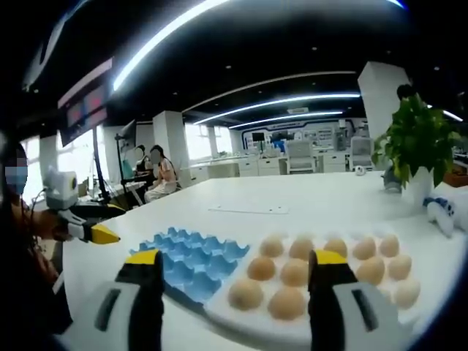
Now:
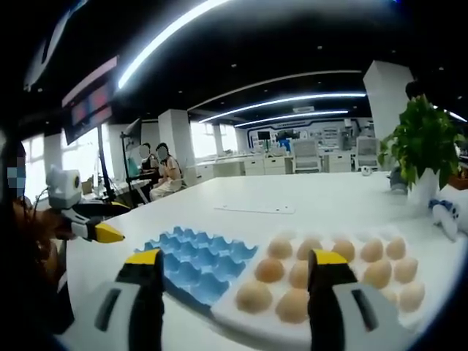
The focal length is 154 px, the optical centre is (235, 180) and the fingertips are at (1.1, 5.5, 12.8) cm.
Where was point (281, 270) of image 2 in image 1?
[273, 268]
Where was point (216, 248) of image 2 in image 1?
[209, 248]
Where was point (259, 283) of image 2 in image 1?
[251, 281]
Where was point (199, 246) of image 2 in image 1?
[193, 245]
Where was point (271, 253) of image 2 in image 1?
[263, 252]
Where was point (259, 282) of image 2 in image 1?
[251, 280]
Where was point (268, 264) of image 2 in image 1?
[260, 262]
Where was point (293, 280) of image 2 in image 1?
[285, 278]
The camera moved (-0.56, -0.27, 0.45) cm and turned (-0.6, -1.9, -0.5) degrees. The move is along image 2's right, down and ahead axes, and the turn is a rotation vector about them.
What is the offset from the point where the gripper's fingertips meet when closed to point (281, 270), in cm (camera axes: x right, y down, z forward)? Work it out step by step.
Match in image 1: (273, 268)
Lens distortion: too large to triangulate
Estimated depth ≈ 17.1 cm
Right of the camera ≈ 6.0 cm
Down from the camera ≈ 11.8 cm
Offset = (right, down, depth) - fingertips = (6.0, 11.8, 17.1) - (1.1, 5.5, 12.8) = (4.9, 6.3, 4.3) cm
Between the fingers? no
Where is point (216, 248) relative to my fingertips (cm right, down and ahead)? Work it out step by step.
Match in image 1: (209, 248)
Lens distortion: small
Corrected for the turn = (209, 248) rotated by (0.6, 1.9, 0.5) degrees = (214, 246)
Parallax in x = 214 - 216 = -2 px, too small to triangulate
Estimated depth ≈ 27.9 cm
Right of the camera ≈ -3.9 cm
Down from the camera ≈ 13.4 cm
Offset = (right, down, depth) - fingertips = (-3.9, 13.4, 27.9) - (1.1, 5.5, 12.8) = (-5.0, 7.9, 15.1) cm
Between the fingers? no
